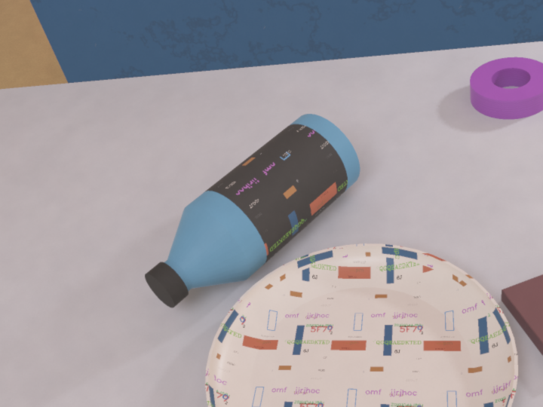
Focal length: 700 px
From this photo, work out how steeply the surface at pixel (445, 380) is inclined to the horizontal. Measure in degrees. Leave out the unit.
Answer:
0
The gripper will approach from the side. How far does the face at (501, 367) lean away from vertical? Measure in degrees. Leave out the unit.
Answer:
55
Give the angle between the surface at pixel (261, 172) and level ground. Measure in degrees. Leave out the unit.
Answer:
12
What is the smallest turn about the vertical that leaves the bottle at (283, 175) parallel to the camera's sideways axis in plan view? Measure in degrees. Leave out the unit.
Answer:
46
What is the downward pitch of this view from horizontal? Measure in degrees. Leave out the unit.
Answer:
40
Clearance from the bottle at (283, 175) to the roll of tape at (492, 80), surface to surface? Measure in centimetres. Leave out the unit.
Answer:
13.8
